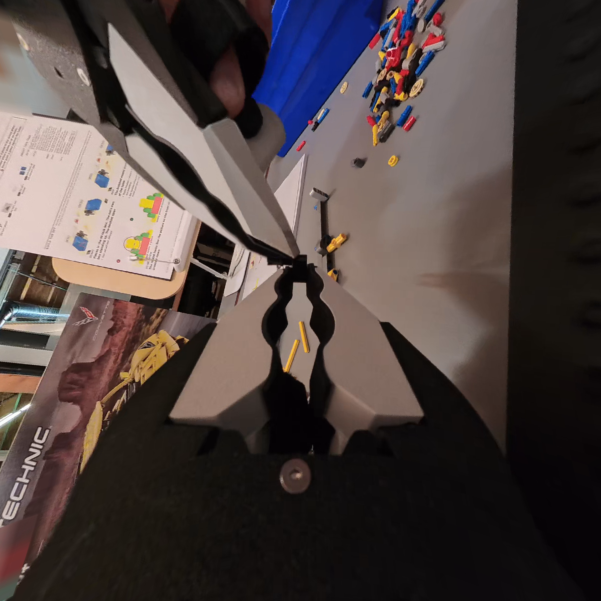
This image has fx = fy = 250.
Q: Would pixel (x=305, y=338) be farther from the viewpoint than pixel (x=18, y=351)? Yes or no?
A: No
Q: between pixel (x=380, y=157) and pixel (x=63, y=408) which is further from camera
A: Pixel (x=63, y=408)
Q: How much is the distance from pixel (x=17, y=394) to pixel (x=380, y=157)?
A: 7.059 metres
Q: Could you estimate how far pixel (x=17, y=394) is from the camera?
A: 4.595 metres
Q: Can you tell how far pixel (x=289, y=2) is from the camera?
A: 0.283 metres
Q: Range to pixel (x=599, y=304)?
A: 0.079 metres
